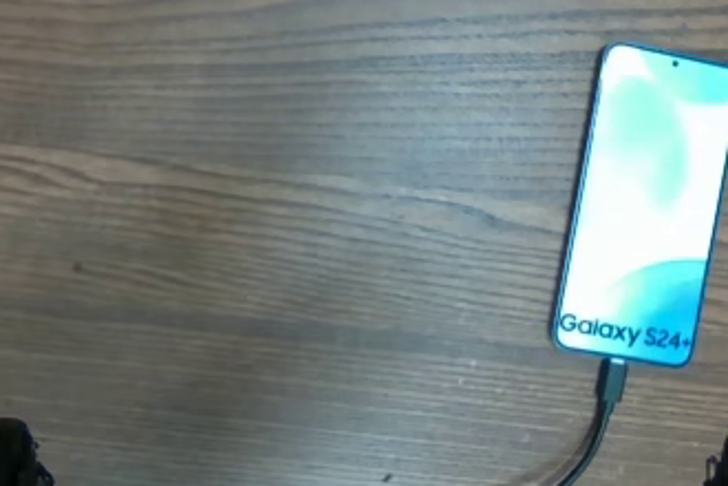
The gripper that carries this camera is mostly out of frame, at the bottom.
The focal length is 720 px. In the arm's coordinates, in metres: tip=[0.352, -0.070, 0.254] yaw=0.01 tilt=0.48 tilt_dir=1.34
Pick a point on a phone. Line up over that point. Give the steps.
Phone: at (665, 93)
Spot straight below the gripper: (322, 278)
Offset right in the picture ≈ 0.172 m
Offset up in the picture ≈ 0.094 m
Picture right, in the arm's axes = (cos(yaw), sin(yaw)) = (cos(0.01), sin(0.01)) = (1.000, 0.010)
Picture up, in the arm's axes = (-sin(yaw), cos(yaw)) = (-0.010, 1.000)
Move = offset right · picture right + offset up · picture up = 0.172 · (1.000, 0.010) + 0.094 · (-0.010, 1.000) = (0.171, 0.096) m
Goal = tip + move = (0.352, -0.070) + (0.171, 0.096) = (0.523, 0.026) m
Length of the move = √(0.171² + 0.096²) = 0.196 m
Lined up before the move (within 0.02 m)? 0.196 ≥ 0.02, so no
